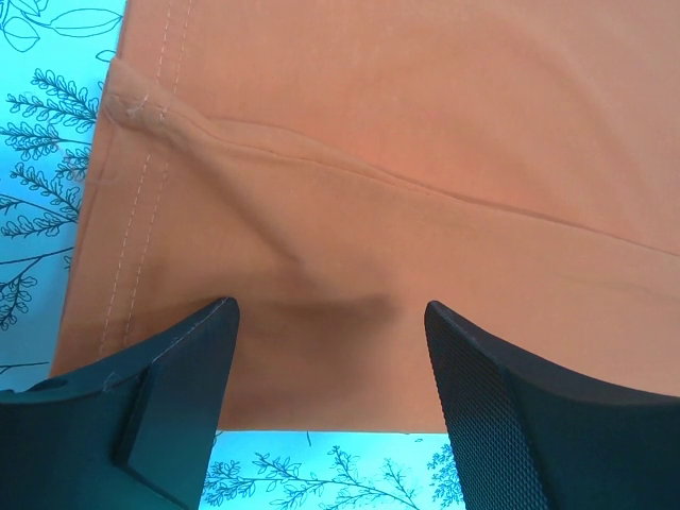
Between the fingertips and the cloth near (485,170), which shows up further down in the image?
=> the fingertips
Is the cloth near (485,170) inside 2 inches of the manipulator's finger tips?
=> no
